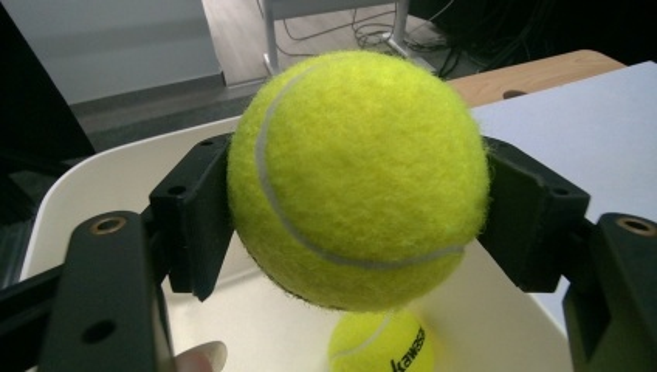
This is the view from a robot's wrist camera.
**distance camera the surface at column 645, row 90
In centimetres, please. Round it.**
50

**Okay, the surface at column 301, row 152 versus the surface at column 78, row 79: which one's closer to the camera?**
surface at column 301, row 152

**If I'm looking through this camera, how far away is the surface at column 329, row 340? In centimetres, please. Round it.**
26

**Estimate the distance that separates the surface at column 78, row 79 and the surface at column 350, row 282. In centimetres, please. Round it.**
189

